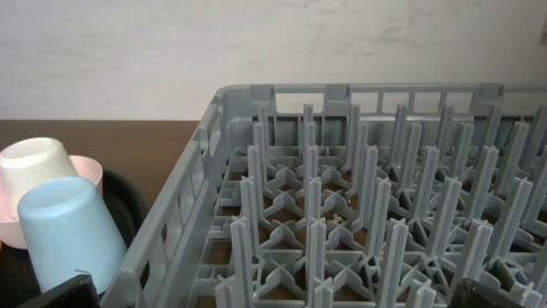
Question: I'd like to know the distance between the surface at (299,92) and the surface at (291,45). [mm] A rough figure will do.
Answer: 150

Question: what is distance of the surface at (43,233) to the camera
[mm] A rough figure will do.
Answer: 272

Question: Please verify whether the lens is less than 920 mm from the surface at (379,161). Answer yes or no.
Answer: yes

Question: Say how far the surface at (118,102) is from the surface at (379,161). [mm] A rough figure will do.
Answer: 454

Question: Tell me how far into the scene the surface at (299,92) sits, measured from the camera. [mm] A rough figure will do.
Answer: 465

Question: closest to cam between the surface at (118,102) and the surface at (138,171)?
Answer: surface at (138,171)

